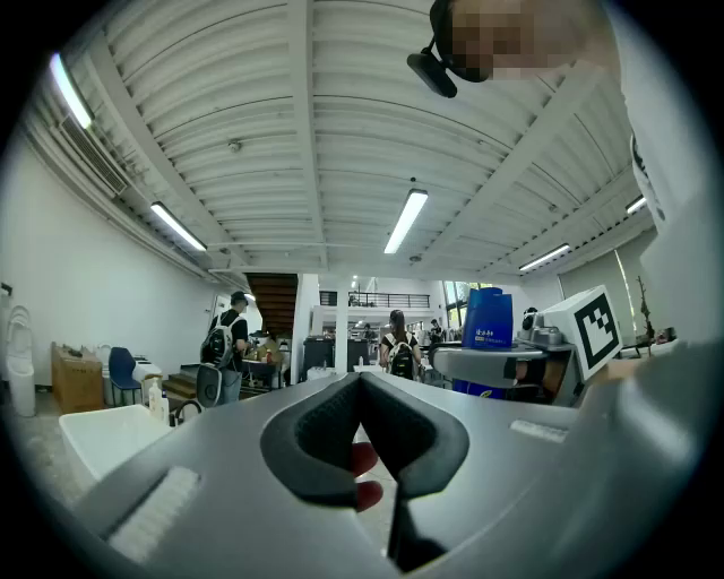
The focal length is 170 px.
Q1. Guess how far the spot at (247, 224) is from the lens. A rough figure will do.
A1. Approximately 2.22 metres.

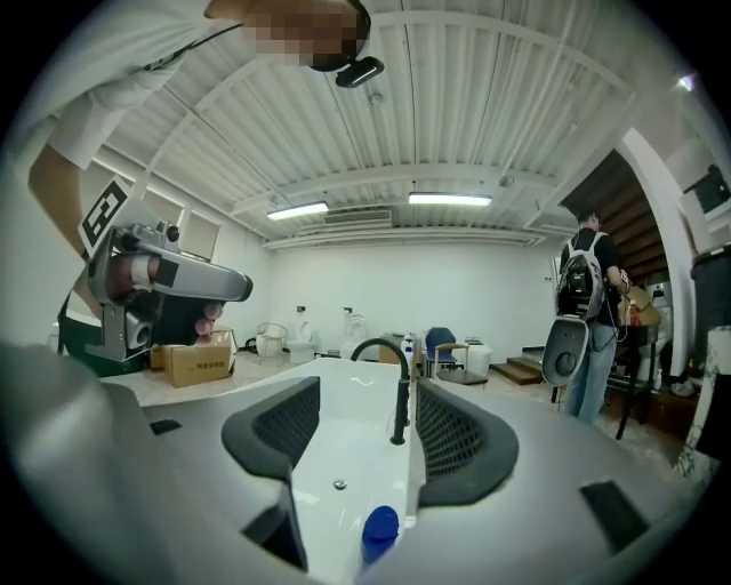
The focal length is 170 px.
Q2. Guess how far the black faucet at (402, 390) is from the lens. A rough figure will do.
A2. Approximately 0.43 metres.

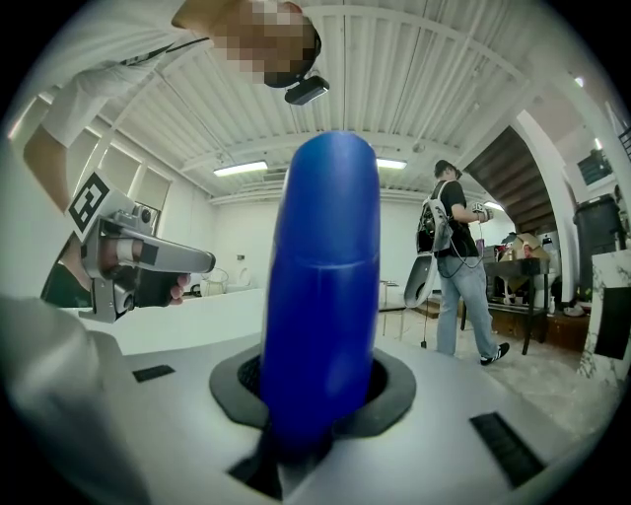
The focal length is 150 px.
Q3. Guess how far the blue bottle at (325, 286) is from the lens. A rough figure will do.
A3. Approximately 0.10 metres.

